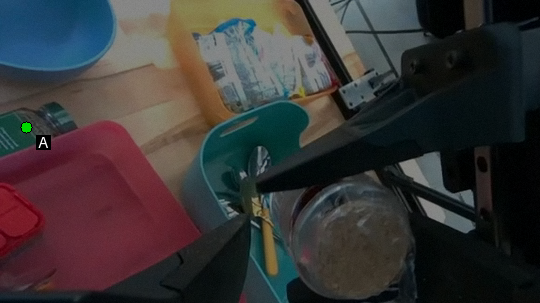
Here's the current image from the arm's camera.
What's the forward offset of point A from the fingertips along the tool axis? Around 178 millimetres.
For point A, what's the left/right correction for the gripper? 264 millimetres to the left.
